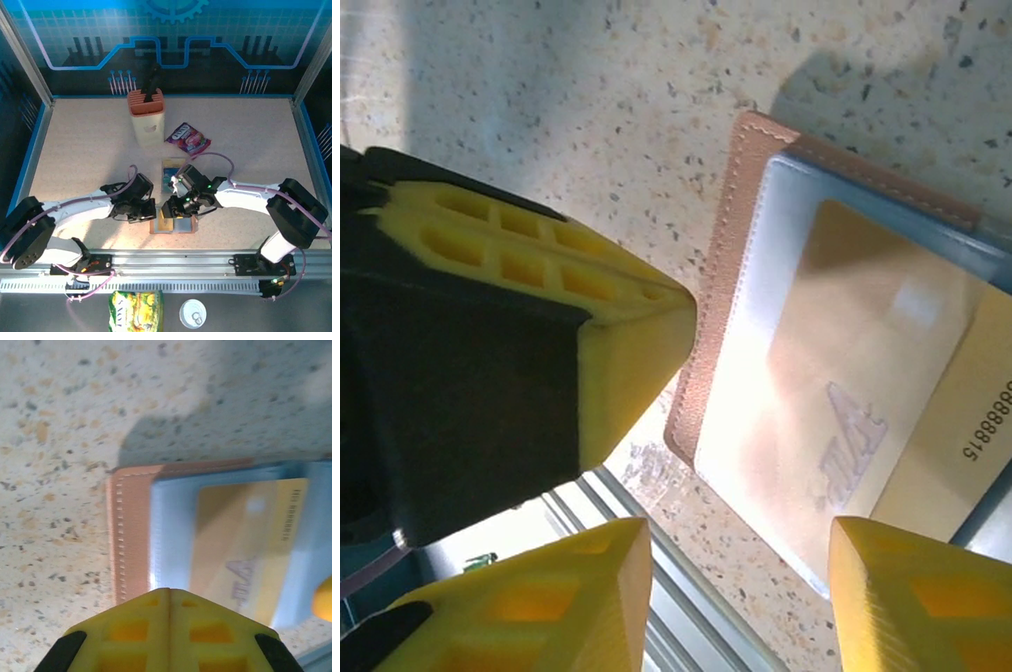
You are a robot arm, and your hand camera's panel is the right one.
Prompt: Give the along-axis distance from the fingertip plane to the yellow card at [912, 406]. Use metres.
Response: 0.02

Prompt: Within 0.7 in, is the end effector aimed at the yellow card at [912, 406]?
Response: no

